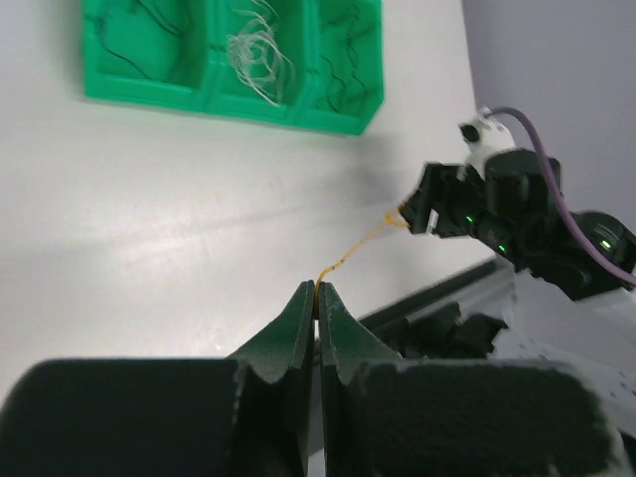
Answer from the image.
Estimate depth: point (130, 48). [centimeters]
42.3 cm or so.
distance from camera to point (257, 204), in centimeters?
It's roughly 52.1 cm from the lens.
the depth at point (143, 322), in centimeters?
About 44.2 cm from the camera.
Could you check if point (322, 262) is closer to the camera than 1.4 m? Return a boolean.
true
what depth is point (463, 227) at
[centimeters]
That's 48.4 cm.
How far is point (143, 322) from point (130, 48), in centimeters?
I'd say 30.5 cm.
